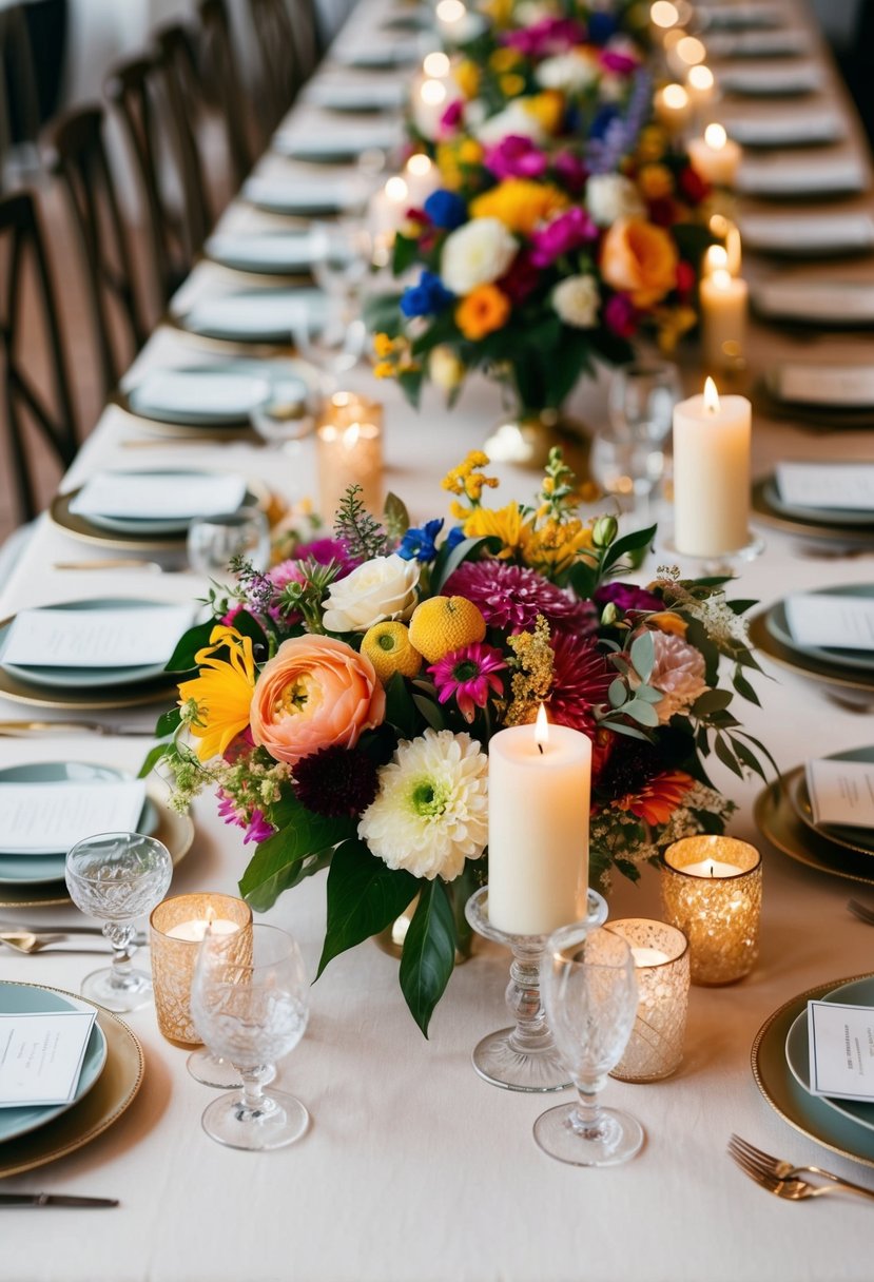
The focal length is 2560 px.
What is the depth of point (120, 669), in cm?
216.4
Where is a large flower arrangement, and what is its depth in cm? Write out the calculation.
Position in the image: (426, 698)
Edge pixels: (149, 764), (743, 630)
Apparent size = sqrt((743 - 149)**2 + (764 - 630)**2) = 609 px
Actual size ~ 39.9 cm
Distance = focal length * actual size / apparent size = 2560 * 39.9 / 609 = 167.7 cm
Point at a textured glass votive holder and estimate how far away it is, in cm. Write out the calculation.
Position in the image: (655, 998)
Edge pixels: (653, 1081), (658, 921)
Apparent size = sqrt((658 - 653)**2 + (1081 - 921)**2) = 160 px
Actual size ~ 10.1 cm
Distance = focal length * actual size / apparent size = 2560 * 10.1 / 160 = 161.6 cm
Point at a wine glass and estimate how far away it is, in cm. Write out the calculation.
Position in the image: (588, 1043)
Edge pixels: (583, 925), (590, 1165)
Apparent size = sqrt((590 - 583)**2 + (1165 - 925)**2) = 240 px
Actual size ~ 14.3 cm
Distance = focal length * actual size / apparent size = 2560 * 14.3 / 240 = 152.5 cm
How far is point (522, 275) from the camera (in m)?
2.581
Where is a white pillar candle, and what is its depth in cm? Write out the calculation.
Position in the image: (537, 829)
Edge pixels: (532, 933), (542, 711)
Apparent size = sqrt((542 - 532)**2 + (933 - 711)**2) = 222 px
Actual size ~ 13.5 cm
Distance = focal length * actual size / apparent size = 2560 * 13.5 / 222 = 155.7 cm
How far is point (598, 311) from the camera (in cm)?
262.1
